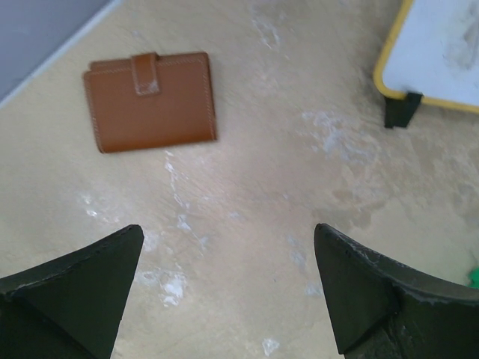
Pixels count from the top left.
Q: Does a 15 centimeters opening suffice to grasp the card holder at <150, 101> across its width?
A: Yes.
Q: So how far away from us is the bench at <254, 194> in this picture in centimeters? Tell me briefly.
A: Around 27.6 centimeters.
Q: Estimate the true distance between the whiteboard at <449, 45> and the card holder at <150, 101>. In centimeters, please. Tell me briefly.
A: 24.2 centimeters
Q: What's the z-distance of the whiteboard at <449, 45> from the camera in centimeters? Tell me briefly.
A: It's 22.2 centimeters away.
